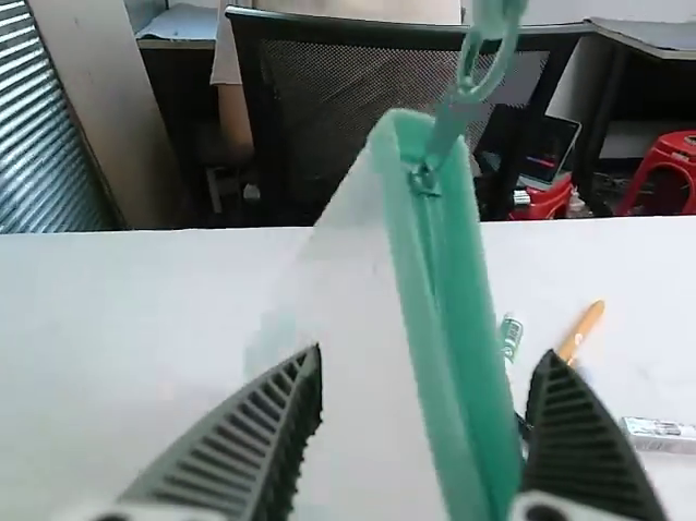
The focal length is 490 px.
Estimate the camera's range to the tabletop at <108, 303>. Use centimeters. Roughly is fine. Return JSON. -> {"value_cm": 44}
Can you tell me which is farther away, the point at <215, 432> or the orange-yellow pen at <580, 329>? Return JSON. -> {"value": "orange-yellow pen at <580, 329>"}
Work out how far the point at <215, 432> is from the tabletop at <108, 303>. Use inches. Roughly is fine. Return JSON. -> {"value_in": 15}
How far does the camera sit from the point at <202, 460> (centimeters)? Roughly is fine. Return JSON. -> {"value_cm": 9}
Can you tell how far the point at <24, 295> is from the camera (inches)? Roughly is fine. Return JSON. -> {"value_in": 18}
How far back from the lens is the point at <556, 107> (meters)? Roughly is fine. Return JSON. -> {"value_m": 2.27}
